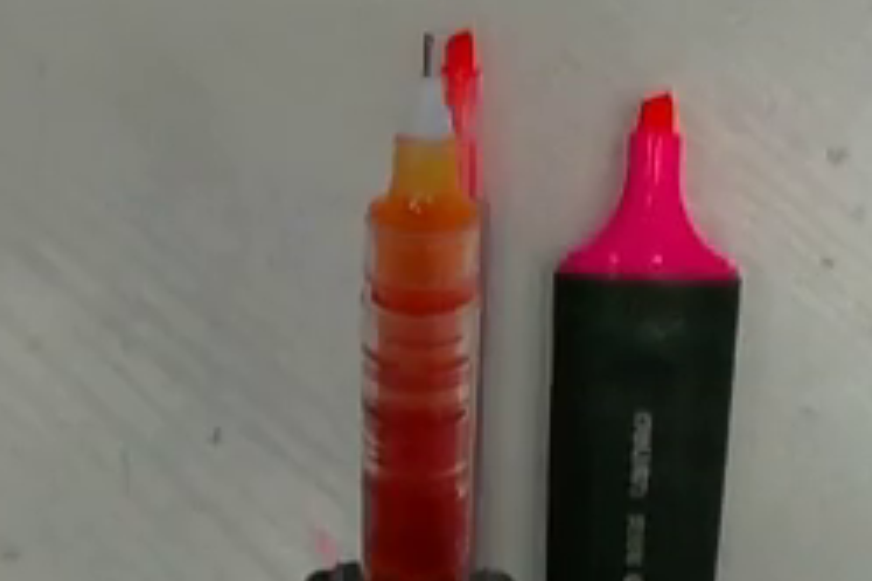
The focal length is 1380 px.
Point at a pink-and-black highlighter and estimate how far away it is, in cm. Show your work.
Position in the image: (646, 295)
Endpoints: (551, 414), (726, 428)
Size in the image = sqrt((726 - 551)^2 + (428 - 414)^2) = 176 px
Physical size ≈ 2.6 cm
Depth = focal length * physical size / size in the image = 1380 * 2.6 / 176 = 20.4 cm
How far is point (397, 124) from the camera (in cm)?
21.5
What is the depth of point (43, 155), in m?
0.219
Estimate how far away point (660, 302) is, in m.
0.199
